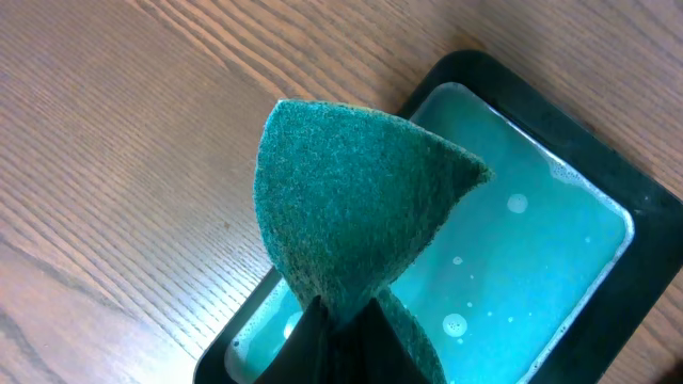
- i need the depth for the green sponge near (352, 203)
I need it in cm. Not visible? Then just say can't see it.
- The distance between the camera and the green sponge near (352, 203) comes out to 9.1 centimeters.
